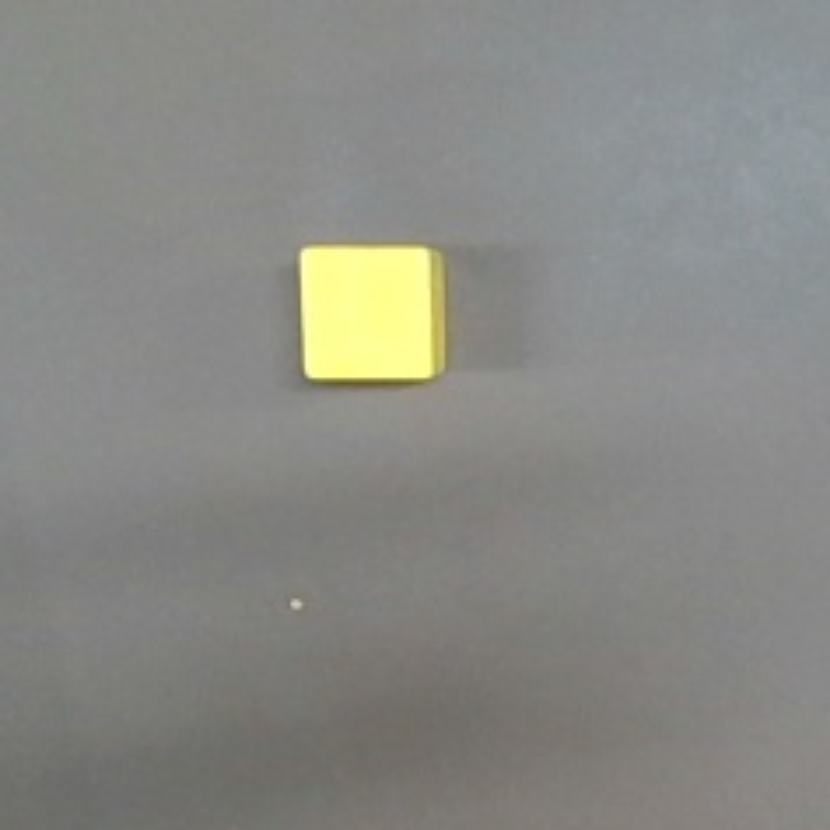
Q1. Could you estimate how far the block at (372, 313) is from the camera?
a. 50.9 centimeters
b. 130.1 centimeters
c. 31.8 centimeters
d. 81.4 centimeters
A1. a

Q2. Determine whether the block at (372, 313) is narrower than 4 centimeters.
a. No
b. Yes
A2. a

